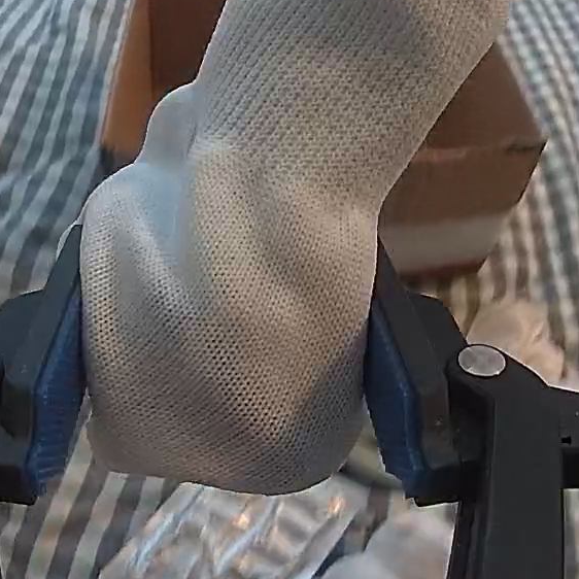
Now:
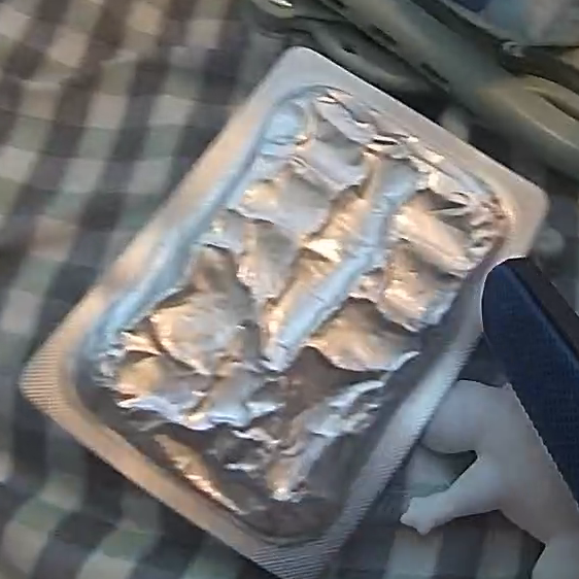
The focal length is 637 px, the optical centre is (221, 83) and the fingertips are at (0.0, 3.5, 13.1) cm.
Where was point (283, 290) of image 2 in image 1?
[221, 540]
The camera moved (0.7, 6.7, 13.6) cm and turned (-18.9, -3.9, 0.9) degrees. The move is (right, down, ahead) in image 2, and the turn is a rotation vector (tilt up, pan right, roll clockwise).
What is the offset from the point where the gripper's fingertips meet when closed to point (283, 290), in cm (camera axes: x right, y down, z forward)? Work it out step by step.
Match in image 1: (221, 540)
Lens distortion: too large to triangulate
Estimated depth: about 11.5 cm
Right of the camera: about 1.2 cm
Down from the camera: about 3.9 cm
Offset = (right, down, depth) - fingertips = (1.2, 3.9, 11.5) - (0.0, 3.5, 13.1) = (1.2, 0.4, -1.6) cm
Between the fingers? yes
